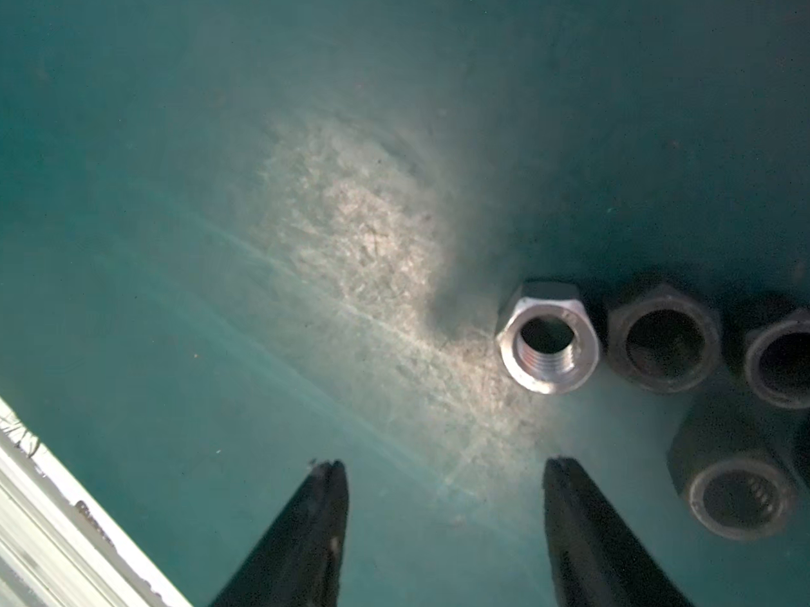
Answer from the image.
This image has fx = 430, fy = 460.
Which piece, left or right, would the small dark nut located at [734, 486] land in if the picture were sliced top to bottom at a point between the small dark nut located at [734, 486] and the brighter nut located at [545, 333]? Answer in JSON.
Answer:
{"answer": "right"}
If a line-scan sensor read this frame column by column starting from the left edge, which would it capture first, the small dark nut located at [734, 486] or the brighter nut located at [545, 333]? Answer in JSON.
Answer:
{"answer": "the brighter nut"}
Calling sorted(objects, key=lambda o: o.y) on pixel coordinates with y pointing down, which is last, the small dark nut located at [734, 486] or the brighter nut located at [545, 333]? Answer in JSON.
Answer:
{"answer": "the small dark nut"}
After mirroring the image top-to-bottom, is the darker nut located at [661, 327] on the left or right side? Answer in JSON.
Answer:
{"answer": "right"}
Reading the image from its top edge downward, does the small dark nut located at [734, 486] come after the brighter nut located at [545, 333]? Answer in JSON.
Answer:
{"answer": "yes"}
